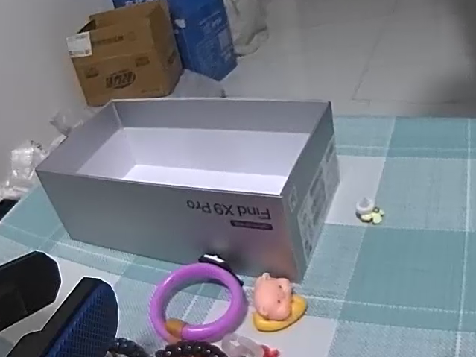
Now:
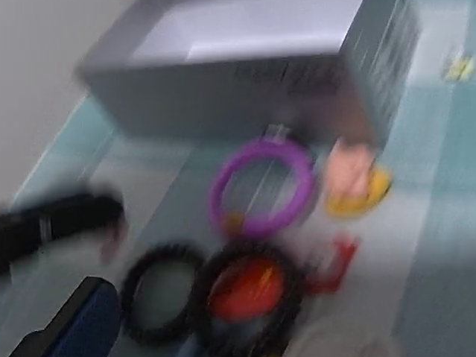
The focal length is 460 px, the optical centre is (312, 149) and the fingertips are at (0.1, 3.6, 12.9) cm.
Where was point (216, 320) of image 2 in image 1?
out of view
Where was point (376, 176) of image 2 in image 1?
[296, 298]
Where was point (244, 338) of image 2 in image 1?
out of view
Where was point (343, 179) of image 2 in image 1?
[269, 299]
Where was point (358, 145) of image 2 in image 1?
[283, 274]
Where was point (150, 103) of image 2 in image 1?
[99, 211]
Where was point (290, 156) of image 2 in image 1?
[226, 278]
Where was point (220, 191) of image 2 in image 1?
[162, 300]
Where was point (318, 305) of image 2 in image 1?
out of view
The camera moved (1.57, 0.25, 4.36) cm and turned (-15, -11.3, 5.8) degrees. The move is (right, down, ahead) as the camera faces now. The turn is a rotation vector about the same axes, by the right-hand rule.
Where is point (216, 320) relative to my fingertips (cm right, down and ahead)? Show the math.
Match in image 1: out of view, so can't triangulate
Depth ~ 17.2 cm
Right of the camera ~ -3.8 cm
Down from the camera ~ 6.8 cm
From the fingertips = (right, down, depth) - fingertips = (-3.8, 6.8, 17.2) - (0.1, 3.6, 12.9) = (-3.9, 3.2, 4.3) cm
Would the fingertips close on that exact spot? no
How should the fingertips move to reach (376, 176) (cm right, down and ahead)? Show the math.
Match in image 1: (296, 298)
Lens distortion: small
With the camera's turn undone = (296, 298) rotated by (15, 11.3, -5.8) degrees = (395, 170)
Parallax in x = 395 - 376 = 19 px
Pixels from centre = 395 - 312 = 83 px
Depth = (focal length * move right - pixels from centre * move ahead) / parallax = (460 * 1.57 - 83 * 4.36) / 19 = (722.2 - 361.88) / 19 = 360.32 / 19 = 19.0 cm
Right of the camera = (x - centre x) * depth / focal length = (376 - 312) * 19.0 / 460 = 2.6 cm
Down from the camera = (y - centre y) * depth / focal length = (176 - 149) * 19.0 / 460 = 1.1 cm
From the fingertips = (right, down, depth) - fingertips = (2.6, 1.1, 19.0) - (0.1, 3.6, 12.9) = (2.5, -2.5, 6.1) cm
Would the fingertips close on that exact spot? no
